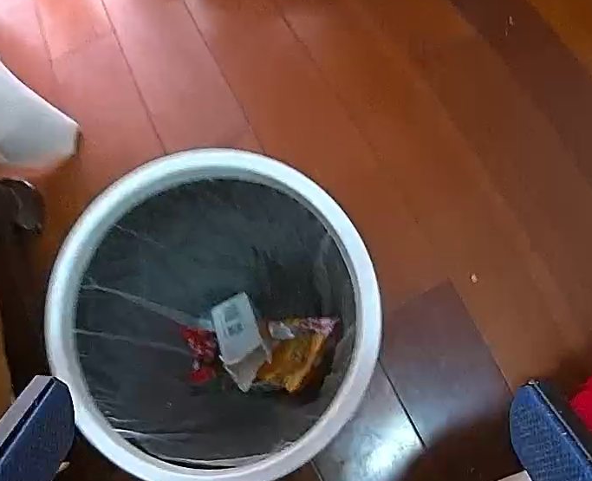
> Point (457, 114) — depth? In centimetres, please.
69.9 cm
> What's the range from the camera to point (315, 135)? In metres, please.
0.710 m
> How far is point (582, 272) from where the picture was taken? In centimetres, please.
62.0 cm
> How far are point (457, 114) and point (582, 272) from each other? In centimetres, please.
27.1 cm
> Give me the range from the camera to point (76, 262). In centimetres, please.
39.9 cm
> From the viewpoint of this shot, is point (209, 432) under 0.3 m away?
no
